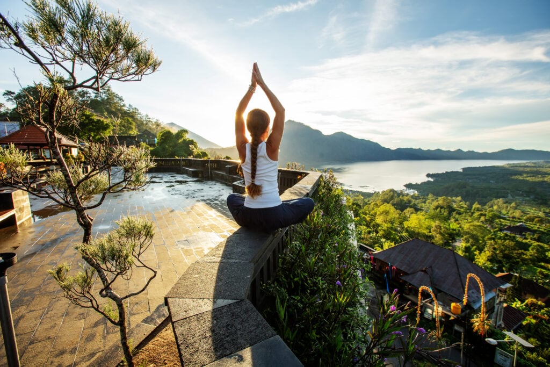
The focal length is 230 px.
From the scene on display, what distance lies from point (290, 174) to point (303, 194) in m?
3.41

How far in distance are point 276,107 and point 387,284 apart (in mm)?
21471

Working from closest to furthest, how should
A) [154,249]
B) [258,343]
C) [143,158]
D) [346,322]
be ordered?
[258,343] < [346,322] < [143,158] < [154,249]

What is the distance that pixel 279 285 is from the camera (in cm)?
224

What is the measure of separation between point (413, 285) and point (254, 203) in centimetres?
1882

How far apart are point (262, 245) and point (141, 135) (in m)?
46.2

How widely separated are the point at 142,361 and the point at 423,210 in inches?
3320

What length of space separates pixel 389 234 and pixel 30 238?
142 ft

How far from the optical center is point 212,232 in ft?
15.5

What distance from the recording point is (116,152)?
82.8 inches

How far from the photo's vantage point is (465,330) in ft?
43.8

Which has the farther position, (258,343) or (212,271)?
(212,271)

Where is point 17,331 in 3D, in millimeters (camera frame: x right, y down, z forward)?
(-2549, 1465, 2270)

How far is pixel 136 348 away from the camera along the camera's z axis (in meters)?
2.00

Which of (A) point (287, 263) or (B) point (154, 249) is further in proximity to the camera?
(B) point (154, 249)

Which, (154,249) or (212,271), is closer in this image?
(212,271)

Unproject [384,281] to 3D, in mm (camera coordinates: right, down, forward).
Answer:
(10281, 9150, 21422)

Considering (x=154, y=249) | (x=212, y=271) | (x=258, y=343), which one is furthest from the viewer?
(x=154, y=249)

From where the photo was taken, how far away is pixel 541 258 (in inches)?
1410

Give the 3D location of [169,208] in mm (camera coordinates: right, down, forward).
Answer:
(-3025, 727, 6594)

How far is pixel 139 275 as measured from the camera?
3.26m

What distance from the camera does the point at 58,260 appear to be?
3.68m

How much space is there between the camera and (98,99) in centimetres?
4534
